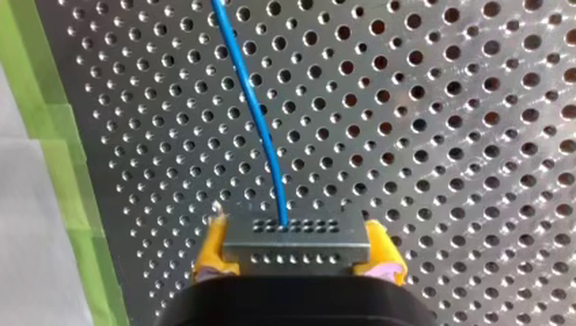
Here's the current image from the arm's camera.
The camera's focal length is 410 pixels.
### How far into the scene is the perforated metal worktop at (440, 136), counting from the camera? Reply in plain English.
It's 254 mm away.

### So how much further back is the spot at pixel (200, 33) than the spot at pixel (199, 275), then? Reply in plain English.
The gap is 155 mm.

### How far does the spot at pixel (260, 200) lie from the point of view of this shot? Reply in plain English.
The camera is 301 mm from the spot at pixel (260, 200).

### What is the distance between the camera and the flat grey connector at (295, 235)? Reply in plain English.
Somewhere near 113 mm.

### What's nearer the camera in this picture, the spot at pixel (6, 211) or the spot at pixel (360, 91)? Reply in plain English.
I'd say the spot at pixel (360, 91).

